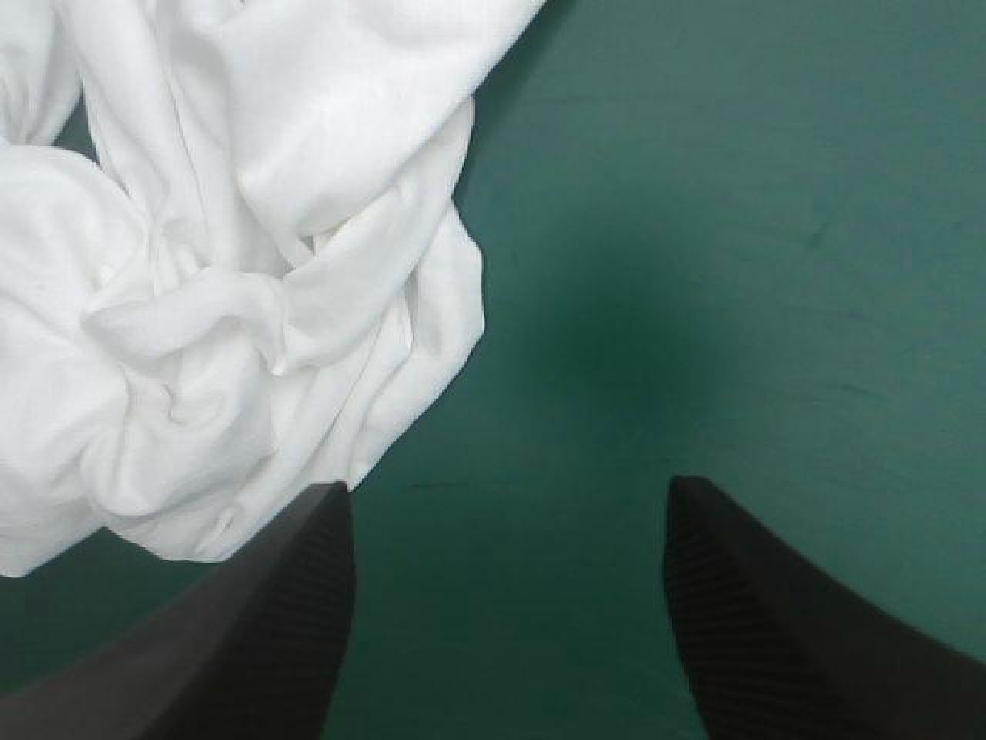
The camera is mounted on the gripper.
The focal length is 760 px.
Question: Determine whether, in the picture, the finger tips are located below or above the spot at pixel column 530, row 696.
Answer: The finger tips appear above the spot at pixel column 530, row 696 in the picture.

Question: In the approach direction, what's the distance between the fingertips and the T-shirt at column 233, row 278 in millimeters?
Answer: Close to 107 mm.

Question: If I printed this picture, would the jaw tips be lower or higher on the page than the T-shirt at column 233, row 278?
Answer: In the picture, the jaw tips appear lower than the T-shirt at column 233, row 278.

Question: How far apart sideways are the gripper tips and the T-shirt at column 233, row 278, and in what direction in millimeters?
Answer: Something like 76 mm left.

